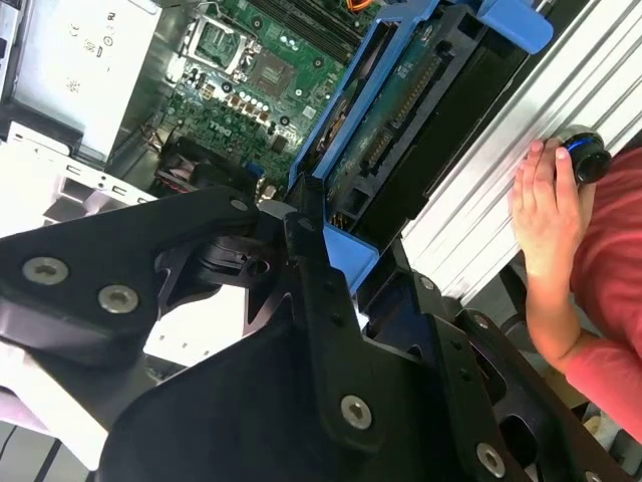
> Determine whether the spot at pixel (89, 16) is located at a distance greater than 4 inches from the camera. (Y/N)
Y
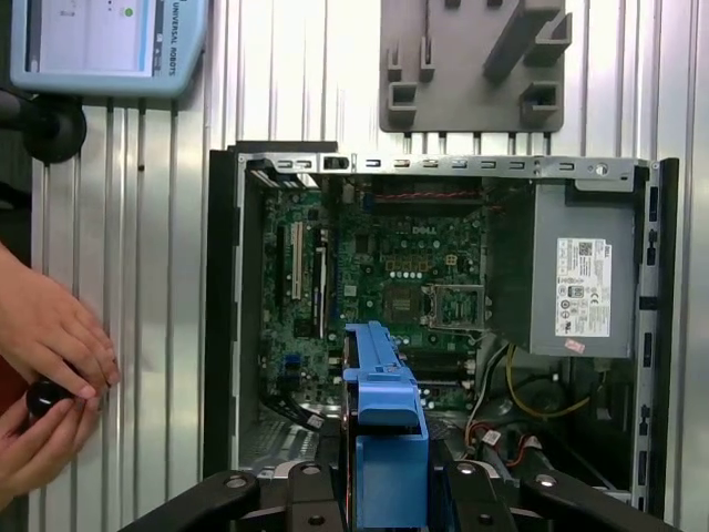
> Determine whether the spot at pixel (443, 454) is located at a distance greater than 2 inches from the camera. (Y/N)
Y
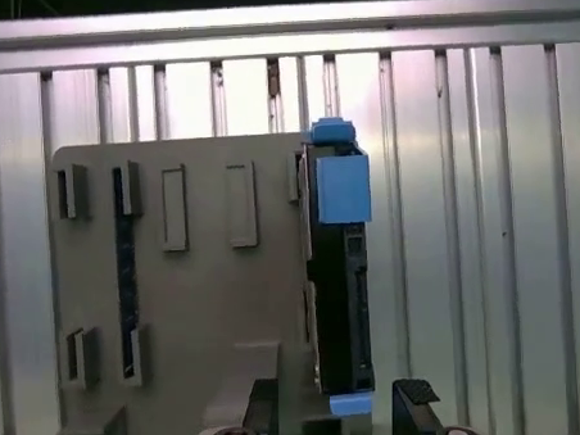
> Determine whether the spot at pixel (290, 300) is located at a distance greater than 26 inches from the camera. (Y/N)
N
